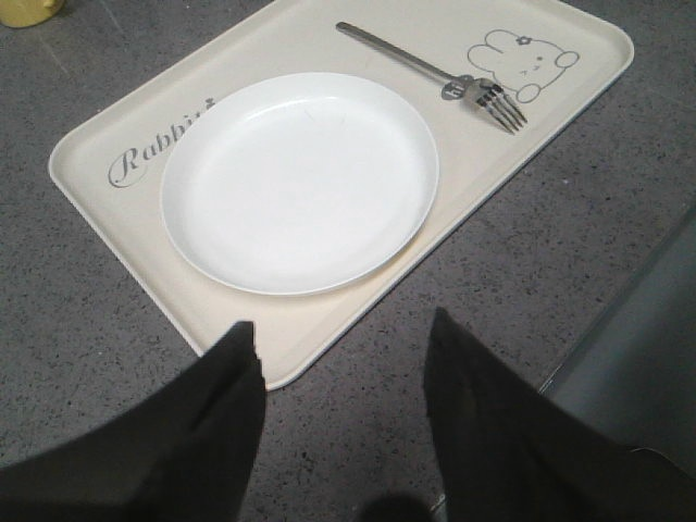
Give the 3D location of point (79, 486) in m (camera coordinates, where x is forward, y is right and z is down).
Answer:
(0.061, -0.031, 0.028)

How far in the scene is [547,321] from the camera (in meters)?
0.300

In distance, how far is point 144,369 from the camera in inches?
12.25

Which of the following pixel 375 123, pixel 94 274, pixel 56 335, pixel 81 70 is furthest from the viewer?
pixel 81 70

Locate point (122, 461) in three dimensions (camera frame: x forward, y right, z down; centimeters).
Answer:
(6.6, -2.8, 2.8)

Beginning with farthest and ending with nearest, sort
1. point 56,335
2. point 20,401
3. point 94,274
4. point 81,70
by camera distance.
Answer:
point 81,70 > point 94,274 > point 56,335 > point 20,401

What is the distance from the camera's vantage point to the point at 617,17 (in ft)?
1.396

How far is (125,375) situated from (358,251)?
0.154 meters

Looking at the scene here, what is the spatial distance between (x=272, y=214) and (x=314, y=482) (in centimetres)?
16.7

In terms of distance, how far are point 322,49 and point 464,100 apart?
5.19 inches

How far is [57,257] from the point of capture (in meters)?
0.362

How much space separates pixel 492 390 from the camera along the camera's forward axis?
0.087 metres

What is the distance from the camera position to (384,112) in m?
0.387

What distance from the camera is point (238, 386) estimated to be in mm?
96

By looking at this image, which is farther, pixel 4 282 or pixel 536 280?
pixel 4 282

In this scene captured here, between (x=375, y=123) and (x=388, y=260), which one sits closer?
(x=388, y=260)

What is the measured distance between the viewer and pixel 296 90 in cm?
40.6

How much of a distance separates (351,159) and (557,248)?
0.484ft

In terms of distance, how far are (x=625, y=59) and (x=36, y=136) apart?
45.7 cm

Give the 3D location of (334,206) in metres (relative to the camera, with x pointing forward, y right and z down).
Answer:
(0.356, -0.010, -0.021)

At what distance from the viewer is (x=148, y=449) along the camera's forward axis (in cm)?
6.8

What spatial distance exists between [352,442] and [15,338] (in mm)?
219
